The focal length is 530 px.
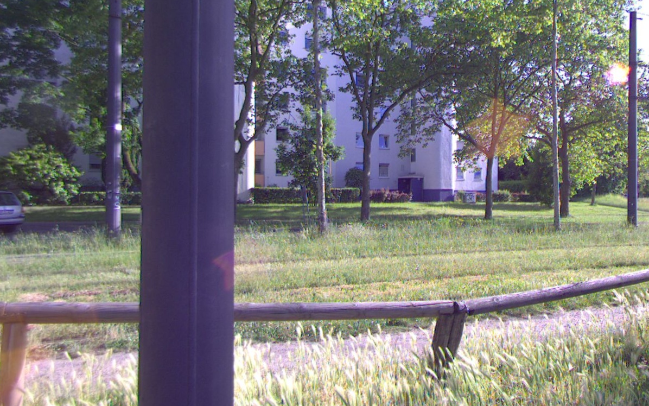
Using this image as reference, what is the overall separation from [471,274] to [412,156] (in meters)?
45.4

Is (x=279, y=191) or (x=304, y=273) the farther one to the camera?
(x=279, y=191)

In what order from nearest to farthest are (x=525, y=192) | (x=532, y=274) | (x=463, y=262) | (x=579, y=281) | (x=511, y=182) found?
(x=579, y=281), (x=532, y=274), (x=463, y=262), (x=525, y=192), (x=511, y=182)

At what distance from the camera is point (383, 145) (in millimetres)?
52691

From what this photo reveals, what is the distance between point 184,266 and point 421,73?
2308 cm

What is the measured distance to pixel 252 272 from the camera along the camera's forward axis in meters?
8.37

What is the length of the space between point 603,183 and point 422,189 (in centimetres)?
2684

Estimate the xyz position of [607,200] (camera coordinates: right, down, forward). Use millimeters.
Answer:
(30980, -251, 54988)

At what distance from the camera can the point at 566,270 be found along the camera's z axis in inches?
339

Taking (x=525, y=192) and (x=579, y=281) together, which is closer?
(x=579, y=281)

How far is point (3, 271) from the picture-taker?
9.32 metres

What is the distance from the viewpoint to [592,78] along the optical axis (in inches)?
1077

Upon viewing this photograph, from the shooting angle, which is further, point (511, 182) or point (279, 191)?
point (511, 182)

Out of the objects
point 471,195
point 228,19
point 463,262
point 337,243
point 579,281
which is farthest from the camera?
point 471,195

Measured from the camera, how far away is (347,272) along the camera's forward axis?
8.55m

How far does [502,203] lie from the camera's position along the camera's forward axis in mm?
43435

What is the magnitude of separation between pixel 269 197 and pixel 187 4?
40.4 meters

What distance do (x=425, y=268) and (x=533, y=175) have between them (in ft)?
135

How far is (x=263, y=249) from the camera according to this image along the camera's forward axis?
1157 cm

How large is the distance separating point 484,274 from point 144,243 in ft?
27.5

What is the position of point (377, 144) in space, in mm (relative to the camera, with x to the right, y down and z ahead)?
(5304, -5487, 52318)

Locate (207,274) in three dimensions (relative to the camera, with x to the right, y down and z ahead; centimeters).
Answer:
(-172, 103, 842)

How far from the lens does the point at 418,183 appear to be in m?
51.7
